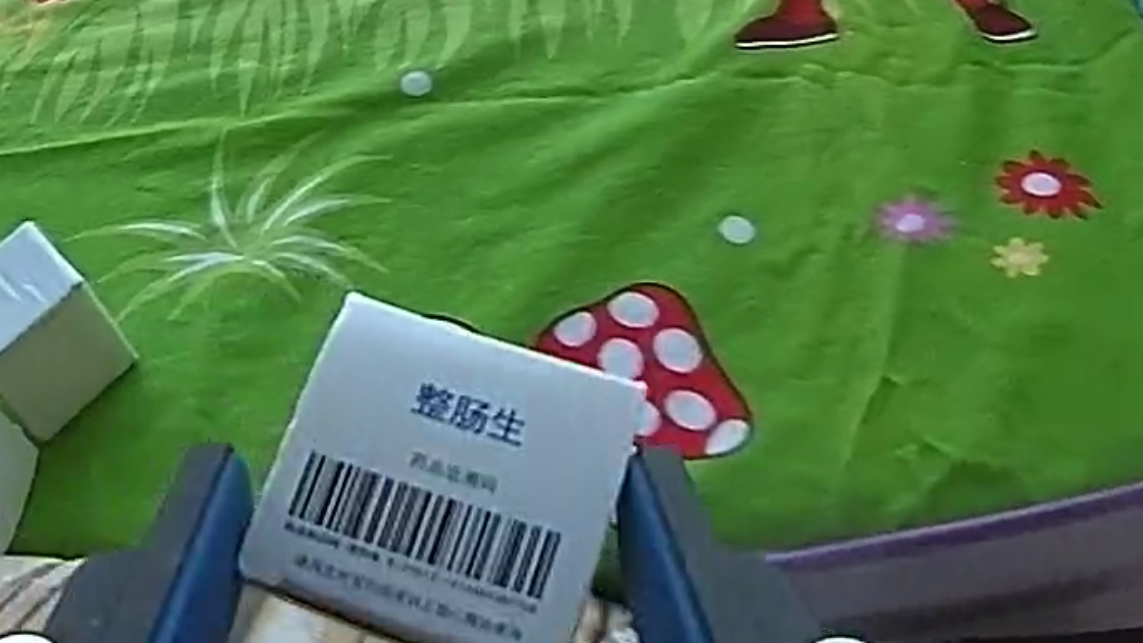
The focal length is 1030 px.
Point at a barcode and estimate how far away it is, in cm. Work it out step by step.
Location: (441, 514)
Edge pixels: (294, 485), (551, 567)
Span in pixels = sqrt((551 - 294)**2 + (567 - 485)**2) = 270 px
Actual span ~ 3.1 cm
Distance = focal length * actual span / span in pixels = 1030 * 3.1 / 270 = 11.8 cm
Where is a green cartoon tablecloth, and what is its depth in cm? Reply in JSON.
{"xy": [505, 98], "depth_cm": 34.7}
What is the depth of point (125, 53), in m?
0.392
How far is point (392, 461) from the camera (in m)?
0.117
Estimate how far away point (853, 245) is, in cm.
28.9
